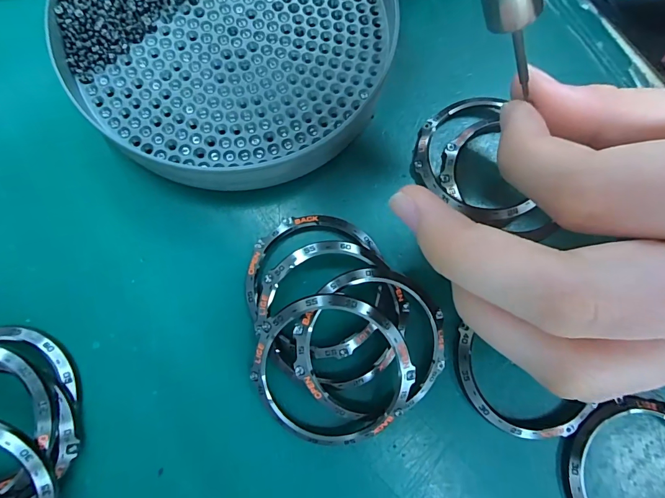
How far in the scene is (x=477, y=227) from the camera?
3.55 inches

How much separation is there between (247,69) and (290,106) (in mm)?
21

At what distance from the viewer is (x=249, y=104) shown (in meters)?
0.13

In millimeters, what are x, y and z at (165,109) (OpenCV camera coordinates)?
(-57, -48, 133)

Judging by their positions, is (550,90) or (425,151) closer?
(550,90)

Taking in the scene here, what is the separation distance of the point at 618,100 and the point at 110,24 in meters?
0.16

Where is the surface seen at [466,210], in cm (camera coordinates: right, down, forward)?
(4.5, -1.3, 13.0)

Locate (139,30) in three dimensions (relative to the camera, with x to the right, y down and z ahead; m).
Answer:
(-0.068, -0.077, 0.136)

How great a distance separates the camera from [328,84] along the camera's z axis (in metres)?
0.14

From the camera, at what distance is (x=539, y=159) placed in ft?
0.30

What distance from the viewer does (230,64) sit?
137mm

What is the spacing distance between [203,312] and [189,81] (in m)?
0.08

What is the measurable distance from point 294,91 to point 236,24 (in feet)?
0.11

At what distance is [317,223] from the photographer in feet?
0.43

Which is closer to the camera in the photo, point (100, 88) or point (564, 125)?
point (564, 125)

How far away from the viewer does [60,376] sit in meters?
0.12

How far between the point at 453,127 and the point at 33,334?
0.16 metres

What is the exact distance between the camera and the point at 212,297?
136 mm

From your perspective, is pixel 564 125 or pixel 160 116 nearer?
pixel 564 125

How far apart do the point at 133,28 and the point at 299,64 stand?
0.193 feet

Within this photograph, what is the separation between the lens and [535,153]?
9.5 centimetres
